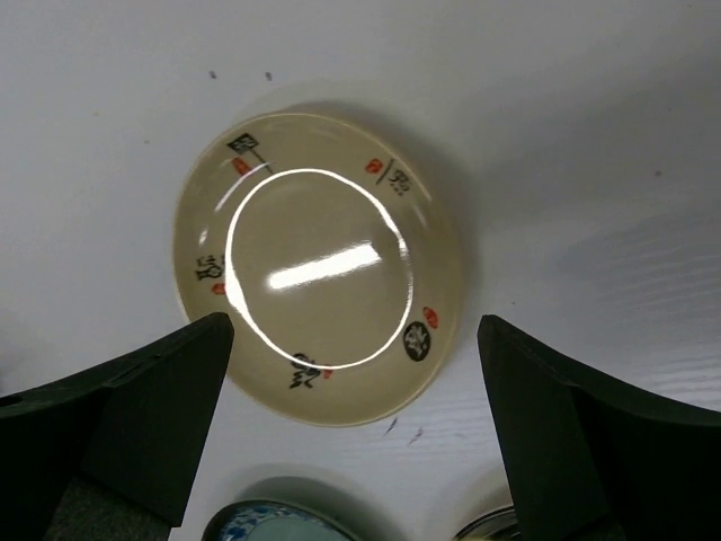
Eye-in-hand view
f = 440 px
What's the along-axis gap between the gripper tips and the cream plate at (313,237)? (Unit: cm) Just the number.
6.6
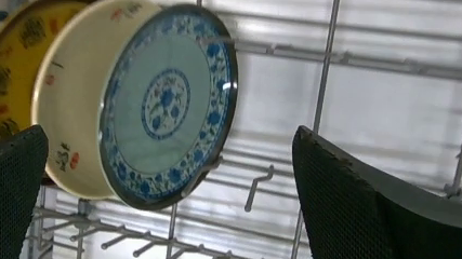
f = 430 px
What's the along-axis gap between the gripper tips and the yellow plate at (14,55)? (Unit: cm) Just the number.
11.9
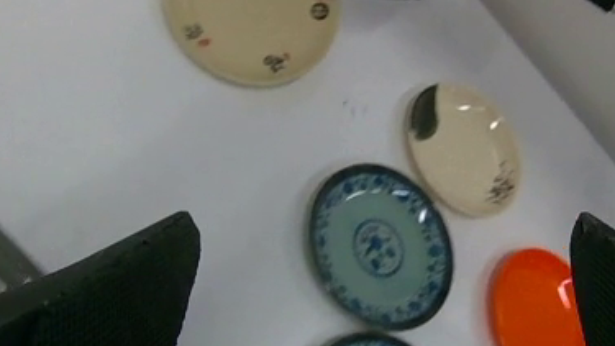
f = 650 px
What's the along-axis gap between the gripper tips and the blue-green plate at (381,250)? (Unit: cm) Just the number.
21.3
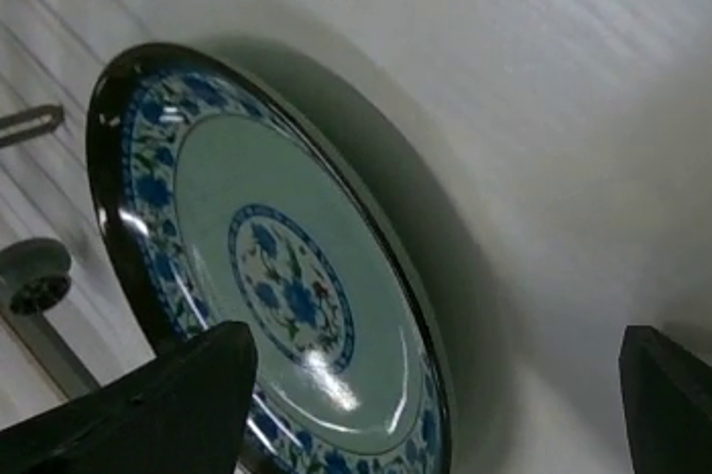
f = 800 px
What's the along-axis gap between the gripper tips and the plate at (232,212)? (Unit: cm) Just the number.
7.1
